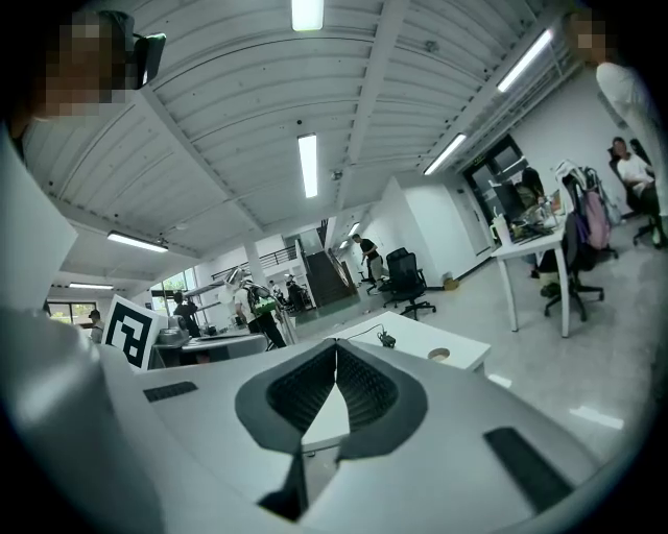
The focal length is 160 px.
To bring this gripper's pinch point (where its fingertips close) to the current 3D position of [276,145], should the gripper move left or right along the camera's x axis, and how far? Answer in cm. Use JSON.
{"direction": "left", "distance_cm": 75.6}

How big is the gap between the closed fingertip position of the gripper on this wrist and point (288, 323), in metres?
0.46

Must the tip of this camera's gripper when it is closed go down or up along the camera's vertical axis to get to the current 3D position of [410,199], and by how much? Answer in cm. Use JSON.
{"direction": "up", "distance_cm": 150.2}

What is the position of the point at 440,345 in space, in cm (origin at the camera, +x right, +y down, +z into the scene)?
(28.8, 22.0, 35.4)

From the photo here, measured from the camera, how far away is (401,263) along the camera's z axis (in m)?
2.70

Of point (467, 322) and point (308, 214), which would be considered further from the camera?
point (308, 214)

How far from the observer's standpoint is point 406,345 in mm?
434

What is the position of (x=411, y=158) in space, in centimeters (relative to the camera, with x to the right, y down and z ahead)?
(157.6, -220.7, 269.3)

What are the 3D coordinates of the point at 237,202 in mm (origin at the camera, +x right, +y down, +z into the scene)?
(-1659, -1057, 2327)

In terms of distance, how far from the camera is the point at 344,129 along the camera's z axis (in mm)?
1761

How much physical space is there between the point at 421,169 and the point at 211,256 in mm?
5650

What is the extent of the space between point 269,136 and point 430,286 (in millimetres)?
3977

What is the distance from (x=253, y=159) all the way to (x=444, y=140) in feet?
11.17

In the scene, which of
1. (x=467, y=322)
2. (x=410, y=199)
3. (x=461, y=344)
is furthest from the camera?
(x=410, y=199)

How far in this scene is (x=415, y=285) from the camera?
2.48 m

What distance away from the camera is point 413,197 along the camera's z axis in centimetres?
317.2

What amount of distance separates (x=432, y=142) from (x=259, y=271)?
472.1 cm

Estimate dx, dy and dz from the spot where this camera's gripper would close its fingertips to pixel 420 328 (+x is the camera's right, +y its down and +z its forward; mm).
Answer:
(310, 172, 394)

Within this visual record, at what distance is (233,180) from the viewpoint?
194.3cm

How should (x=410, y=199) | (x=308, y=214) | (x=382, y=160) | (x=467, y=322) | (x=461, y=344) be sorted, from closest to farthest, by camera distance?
(x=461, y=344), (x=467, y=322), (x=382, y=160), (x=410, y=199), (x=308, y=214)

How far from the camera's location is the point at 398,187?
10.614 ft

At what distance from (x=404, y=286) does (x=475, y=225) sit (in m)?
2.89

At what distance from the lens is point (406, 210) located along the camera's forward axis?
3267mm

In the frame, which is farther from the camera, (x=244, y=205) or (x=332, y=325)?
(x=332, y=325)

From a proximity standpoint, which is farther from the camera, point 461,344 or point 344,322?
point 344,322

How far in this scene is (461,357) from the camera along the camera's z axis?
0.27 meters

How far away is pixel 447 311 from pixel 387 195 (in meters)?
3.01
